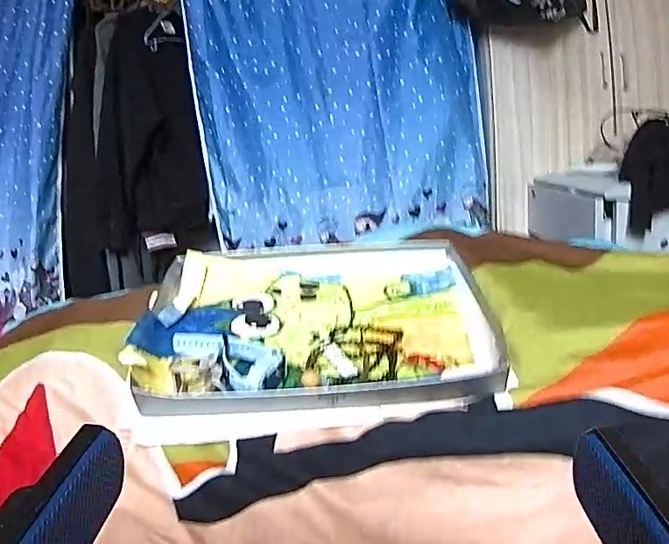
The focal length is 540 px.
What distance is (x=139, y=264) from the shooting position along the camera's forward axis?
4.476ft

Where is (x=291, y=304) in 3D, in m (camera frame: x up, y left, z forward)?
(-0.037, 0.050, 0.621)

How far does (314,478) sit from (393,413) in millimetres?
100

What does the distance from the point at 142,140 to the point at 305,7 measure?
0.504 m

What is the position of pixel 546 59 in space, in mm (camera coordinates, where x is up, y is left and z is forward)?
(549, -542, 1232)

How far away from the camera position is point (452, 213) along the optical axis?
48.27 inches

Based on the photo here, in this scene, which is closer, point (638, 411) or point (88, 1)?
point (638, 411)

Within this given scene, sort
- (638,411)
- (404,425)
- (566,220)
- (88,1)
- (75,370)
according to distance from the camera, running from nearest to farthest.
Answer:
(638,411)
(404,425)
(75,370)
(566,220)
(88,1)

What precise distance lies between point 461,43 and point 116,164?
0.890m

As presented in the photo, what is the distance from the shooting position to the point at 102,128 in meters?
1.203

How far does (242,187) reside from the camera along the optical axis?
4.028ft

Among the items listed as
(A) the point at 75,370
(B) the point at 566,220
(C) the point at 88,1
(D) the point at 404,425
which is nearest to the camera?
(D) the point at 404,425

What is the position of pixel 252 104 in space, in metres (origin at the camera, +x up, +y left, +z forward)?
(0.392, 0.193, 1.215)

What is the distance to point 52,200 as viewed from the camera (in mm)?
1209

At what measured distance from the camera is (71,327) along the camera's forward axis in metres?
0.589

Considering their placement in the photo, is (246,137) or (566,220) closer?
(566,220)

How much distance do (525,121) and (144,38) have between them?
989mm

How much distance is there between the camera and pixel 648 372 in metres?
0.406

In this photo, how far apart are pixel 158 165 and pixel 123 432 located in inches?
37.11

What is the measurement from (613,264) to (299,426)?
0.460m

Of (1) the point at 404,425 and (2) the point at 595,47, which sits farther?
(2) the point at 595,47

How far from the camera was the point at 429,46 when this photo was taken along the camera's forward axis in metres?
1.167

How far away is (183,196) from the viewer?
130.8 cm
